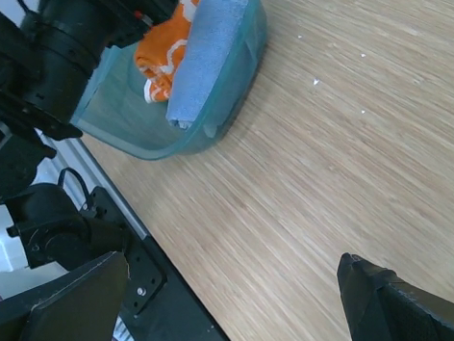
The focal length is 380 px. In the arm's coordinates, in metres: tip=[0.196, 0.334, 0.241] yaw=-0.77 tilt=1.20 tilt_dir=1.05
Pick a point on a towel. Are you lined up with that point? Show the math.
Towel: at (160, 53)
Spot straight below the gripper: (370, 294)
Error right in the picture ≈ -0.188 m
Error up in the picture ≈ 0.267 m
Picture right, in the arm's axes = (cos(yaw), sin(yaw)) = (cos(-0.77), sin(-0.77)) = (0.718, -0.696)
Picture up, in the arm's axes = (-sin(yaw), cos(yaw)) = (0.696, 0.718)
Move = error right × picture right + error up × picture up = -0.188 × (0.718, -0.696) + 0.267 × (0.696, 0.718) = (0.051, 0.323) m
New position = tip + move = (0.196, 0.334) + (0.051, 0.323) = (0.247, 0.657) m
Length of the move = √(0.051² + 0.323²) = 0.327 m
Lined up (within 0.02 m)? 0.327 ≥ 0.02, so no
